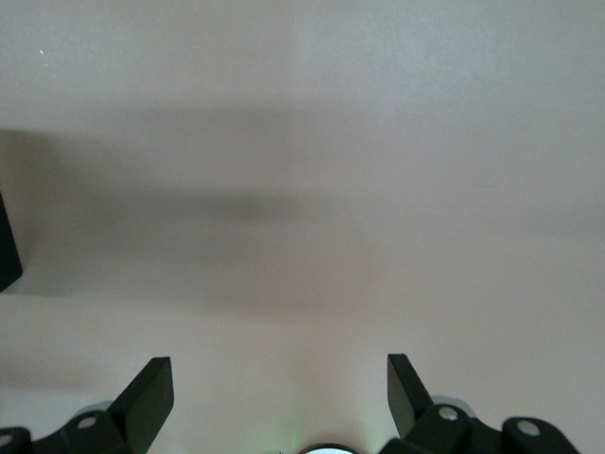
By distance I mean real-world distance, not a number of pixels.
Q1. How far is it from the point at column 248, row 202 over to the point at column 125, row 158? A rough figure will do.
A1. 17 cm

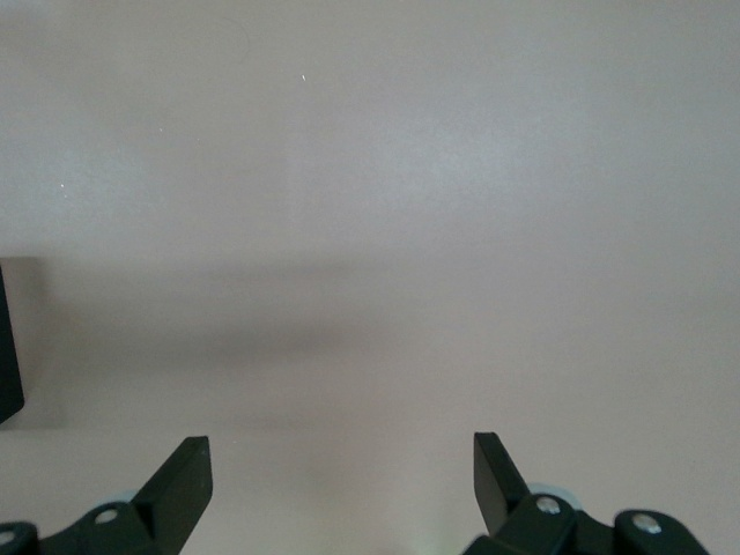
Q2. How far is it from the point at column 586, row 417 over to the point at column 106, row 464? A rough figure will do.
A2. 70 cm

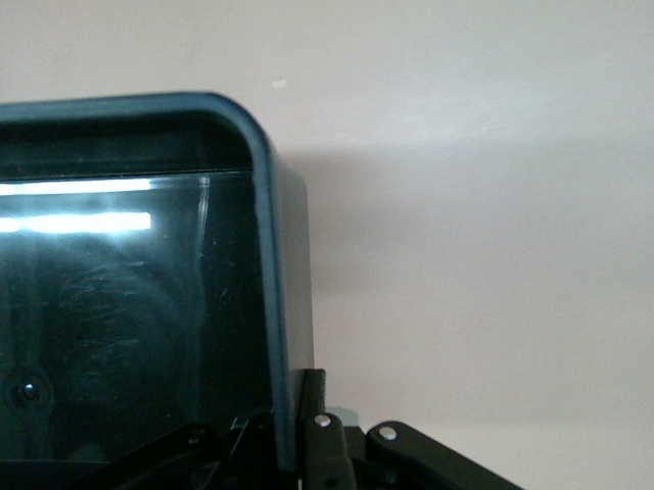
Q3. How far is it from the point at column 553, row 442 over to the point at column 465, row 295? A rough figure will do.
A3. 18 cm

